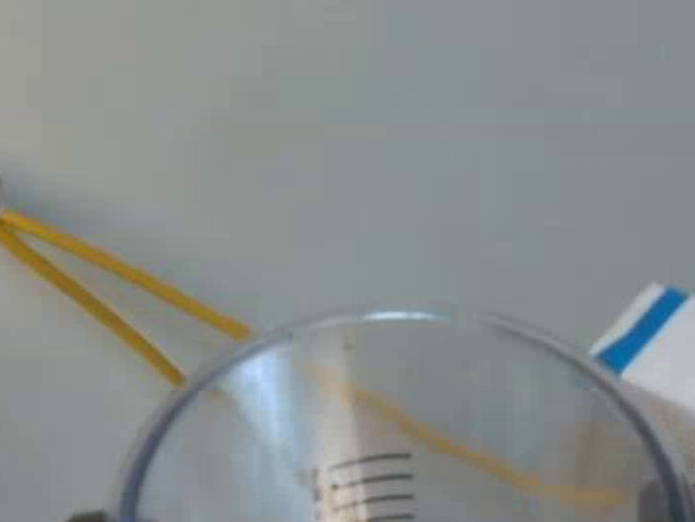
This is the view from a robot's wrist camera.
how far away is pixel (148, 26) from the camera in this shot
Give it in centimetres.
94.1 cm.

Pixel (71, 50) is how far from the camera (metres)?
0.920 m.

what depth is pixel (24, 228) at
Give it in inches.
35.7 in.

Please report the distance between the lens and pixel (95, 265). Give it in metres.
0.956 m.

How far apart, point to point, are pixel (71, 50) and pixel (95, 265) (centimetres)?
16.8 cm.

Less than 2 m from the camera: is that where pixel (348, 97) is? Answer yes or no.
Yes.

